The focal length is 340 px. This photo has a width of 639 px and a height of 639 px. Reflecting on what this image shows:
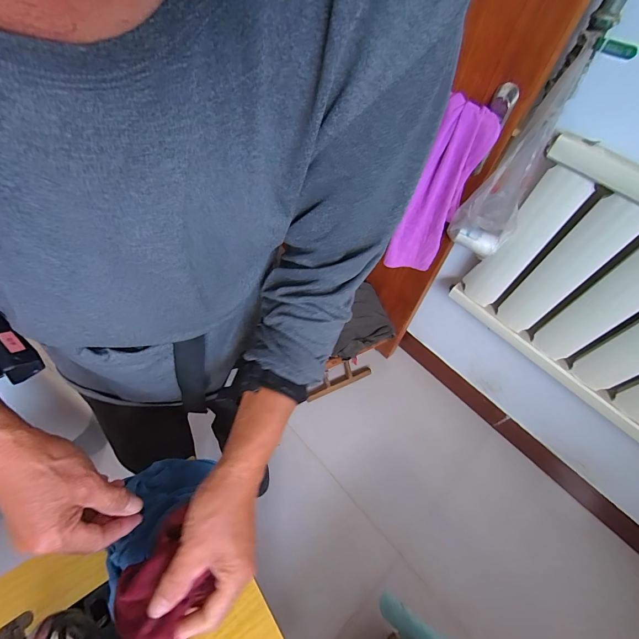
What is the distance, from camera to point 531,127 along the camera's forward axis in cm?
64.5

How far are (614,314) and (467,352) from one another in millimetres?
517

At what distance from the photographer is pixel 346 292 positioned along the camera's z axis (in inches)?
14.07

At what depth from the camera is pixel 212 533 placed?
0.295m

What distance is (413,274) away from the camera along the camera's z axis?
1046 millimetres

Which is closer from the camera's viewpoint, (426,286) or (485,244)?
(485,244)

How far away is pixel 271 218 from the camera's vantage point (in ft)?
0.879

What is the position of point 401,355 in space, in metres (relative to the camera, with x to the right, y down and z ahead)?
(0.359, 0.158, 1.475)

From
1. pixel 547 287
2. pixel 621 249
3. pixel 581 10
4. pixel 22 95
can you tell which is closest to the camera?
pixel 22 95

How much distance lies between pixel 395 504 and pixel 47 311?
121.8 cm

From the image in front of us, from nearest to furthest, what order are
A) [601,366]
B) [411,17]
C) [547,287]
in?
1. [411,17]
2. [547,287]
3. [601,366]

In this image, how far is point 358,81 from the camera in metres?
0.183

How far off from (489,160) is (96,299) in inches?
30.51

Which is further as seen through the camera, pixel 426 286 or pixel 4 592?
pixel 426 286

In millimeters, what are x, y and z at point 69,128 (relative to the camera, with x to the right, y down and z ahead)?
(-118, -90, 158)

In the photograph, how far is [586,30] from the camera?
548mm

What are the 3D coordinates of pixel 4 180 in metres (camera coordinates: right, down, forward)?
(-0.163, -0.072, 0.175)

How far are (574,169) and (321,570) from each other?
122.4 centimetres

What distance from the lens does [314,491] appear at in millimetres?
1159

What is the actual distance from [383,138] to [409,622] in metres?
1.005

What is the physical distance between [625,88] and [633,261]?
0.328 meters

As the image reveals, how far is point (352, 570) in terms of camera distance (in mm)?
1044

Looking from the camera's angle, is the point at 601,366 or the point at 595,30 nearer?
the point at 595,30
